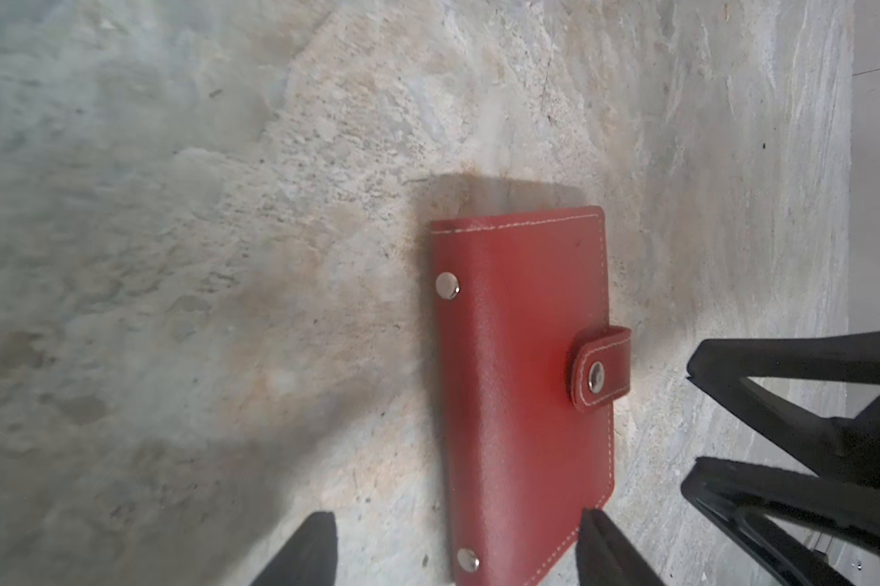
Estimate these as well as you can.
[INFO] forward reach from the fingertips to the card holder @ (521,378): 4.0 centimeters
[INFO] wrist frame vert delta from the tool axis to the card holder: 0.5 centimeters up
[INFO] the card holder L-R distance from jaws: 1.9 centimeters right
